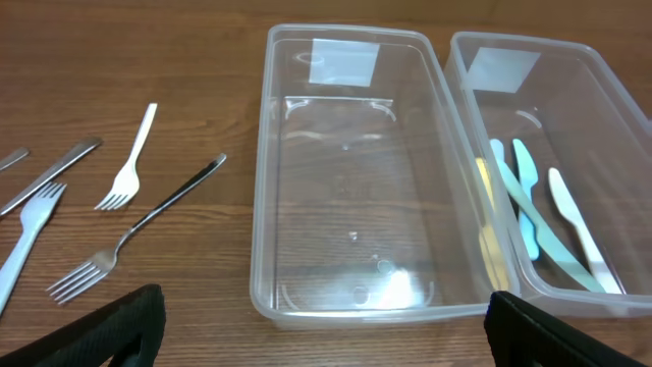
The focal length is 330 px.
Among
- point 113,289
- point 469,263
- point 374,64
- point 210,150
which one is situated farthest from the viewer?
point 374,64

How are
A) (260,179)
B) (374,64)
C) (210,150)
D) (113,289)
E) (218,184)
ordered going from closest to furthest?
(260,179) → (113,289) → (218,184) → (210,150) → (374,64)

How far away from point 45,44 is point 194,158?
1.019 ft

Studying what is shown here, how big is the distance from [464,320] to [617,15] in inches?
26.31

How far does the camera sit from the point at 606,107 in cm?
37.5

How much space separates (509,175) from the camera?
392 mm

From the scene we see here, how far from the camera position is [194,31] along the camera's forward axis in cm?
51.1

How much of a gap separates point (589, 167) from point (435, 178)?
18.9cm

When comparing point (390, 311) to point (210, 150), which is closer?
point (390, 311)

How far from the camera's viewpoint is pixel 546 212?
14.97 inches

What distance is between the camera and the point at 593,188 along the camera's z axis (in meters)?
0.391

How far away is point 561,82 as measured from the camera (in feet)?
1.415

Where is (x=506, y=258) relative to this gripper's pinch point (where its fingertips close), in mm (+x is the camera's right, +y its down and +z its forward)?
(132, 20, 145)

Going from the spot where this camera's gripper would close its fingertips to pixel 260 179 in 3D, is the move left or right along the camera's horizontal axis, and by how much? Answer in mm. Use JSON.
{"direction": "left", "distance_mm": 49}

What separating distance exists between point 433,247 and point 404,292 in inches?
2.34

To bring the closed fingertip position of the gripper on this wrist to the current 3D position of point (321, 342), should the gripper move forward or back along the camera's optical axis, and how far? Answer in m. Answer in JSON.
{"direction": "forward", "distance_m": 0.189}

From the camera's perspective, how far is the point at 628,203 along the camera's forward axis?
352 mm

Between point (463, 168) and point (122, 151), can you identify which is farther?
point (122, 151)

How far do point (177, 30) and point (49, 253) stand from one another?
36.7 cm

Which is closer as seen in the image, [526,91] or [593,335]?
[593,335]

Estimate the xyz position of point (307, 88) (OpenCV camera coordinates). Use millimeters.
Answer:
(-26, -126, 436)

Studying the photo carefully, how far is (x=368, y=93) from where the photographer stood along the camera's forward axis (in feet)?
1.468

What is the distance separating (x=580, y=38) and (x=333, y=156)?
0.556 meters

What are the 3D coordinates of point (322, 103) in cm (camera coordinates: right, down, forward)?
(-0.6, -10.9, 44.6)

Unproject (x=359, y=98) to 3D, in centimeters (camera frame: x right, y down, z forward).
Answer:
(4.4, -11.8, 45.4)

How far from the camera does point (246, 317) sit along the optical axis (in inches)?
11.36

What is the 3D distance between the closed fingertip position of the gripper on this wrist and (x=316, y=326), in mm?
214
